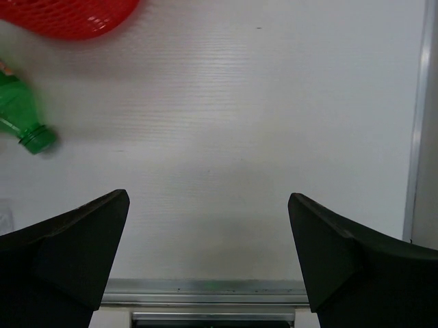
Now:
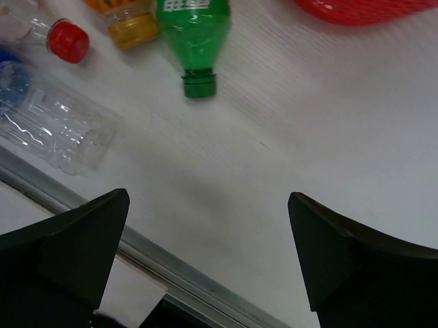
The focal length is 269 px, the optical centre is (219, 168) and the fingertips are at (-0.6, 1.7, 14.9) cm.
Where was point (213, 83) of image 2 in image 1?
[45, 132]
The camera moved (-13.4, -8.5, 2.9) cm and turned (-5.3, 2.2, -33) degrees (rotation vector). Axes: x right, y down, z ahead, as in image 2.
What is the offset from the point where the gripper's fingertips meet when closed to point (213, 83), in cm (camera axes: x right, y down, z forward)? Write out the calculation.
Same point in image 1: (45, 132)
Lens distortion: small
With the camera's turn undone = (45, 132) rotated by (5.3, -2.2, 33) degrees = (82, 8)
Shift in x = 82 - 213 = -131 px
Pixels from centre = 82 - 219 = -137 px
Depth = (focal length * move right - pixels from centre * move ahead) / shift = (269 * (-13.4) - (-137) * 2.9) / (-131) = (-3604.6 - (-397.3)) / (-131) = -3207.3 / (-131) = 24.5 cm
Right of the camera = (x - centre x) * depth / focal length = (213 - 219) * 24.5 / 269 = -0.5 cm
Down from the camera = (y - centre y) * depth / focal length = (83 - 168) * 24.5 / 269 = -7.7 cm
Offset = (right, down, depth) - fingertips = (-0.5, -7.7, 24.5) - (-0.6, 1.7, 14.9) = (0.1, -9.4, 9.6) cm
Between the fingers? no
